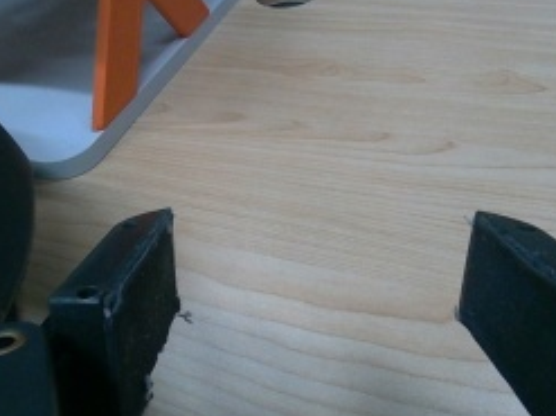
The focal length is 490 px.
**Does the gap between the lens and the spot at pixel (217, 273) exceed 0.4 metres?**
no

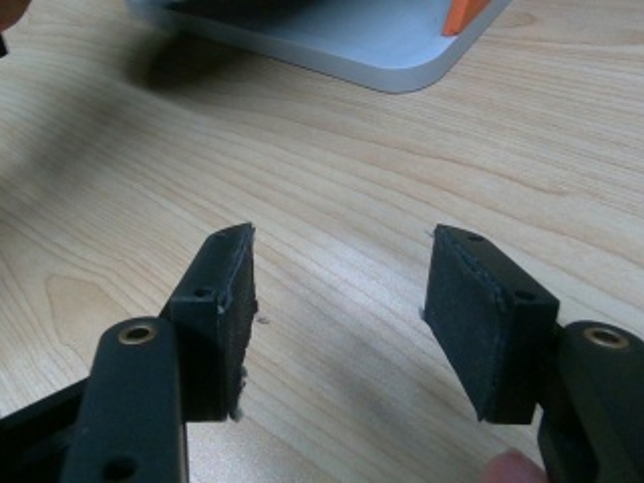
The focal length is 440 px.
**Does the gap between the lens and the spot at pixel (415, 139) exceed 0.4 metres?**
no

